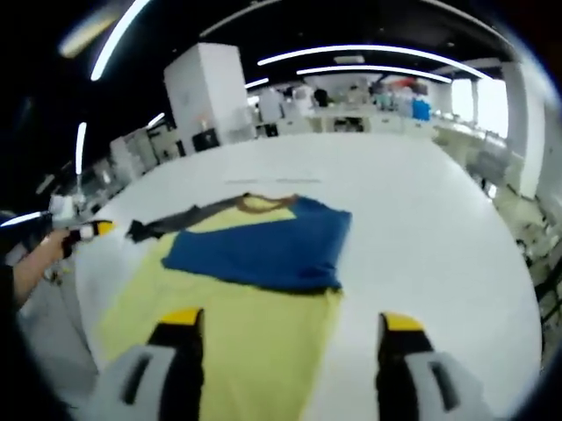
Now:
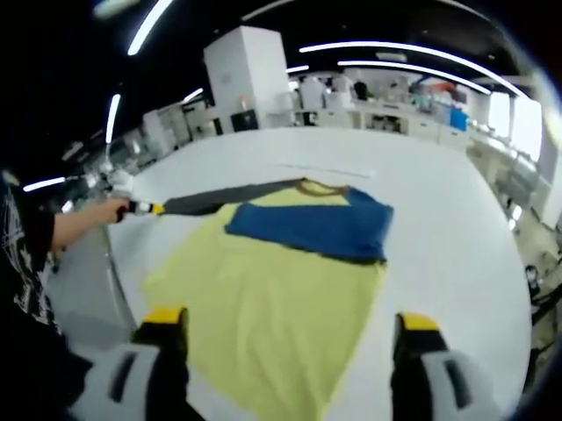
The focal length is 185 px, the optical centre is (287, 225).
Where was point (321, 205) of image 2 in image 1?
[262, 223]
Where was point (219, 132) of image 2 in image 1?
[182, 154]
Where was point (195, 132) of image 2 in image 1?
[162, 157]
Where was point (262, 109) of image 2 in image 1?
[222, 126]
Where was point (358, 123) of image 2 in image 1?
[320, 129]
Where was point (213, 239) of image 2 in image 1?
[153, 275]
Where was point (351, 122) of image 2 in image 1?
[312, 129]
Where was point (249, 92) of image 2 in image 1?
[209, 111]
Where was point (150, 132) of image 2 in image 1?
[118, 159]
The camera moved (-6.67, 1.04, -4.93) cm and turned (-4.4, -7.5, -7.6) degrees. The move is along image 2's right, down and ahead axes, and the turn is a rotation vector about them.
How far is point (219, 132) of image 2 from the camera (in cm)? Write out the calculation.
Match in image 1: (182, 154)
Lens distortion: too large to triangulate
Estimated depth ≈ 291.3 cm
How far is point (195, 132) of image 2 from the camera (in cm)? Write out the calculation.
Match in image 1: (162, 157)
Lens distortion: too large to triangulate
Estimated depth ≈ 466.9 cm
